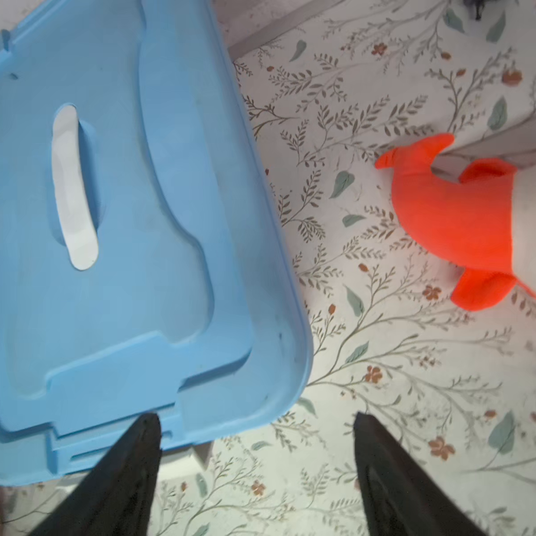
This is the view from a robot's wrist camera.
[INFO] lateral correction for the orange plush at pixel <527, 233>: right by 17.9 cm
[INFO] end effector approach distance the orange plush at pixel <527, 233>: 12.0 cm
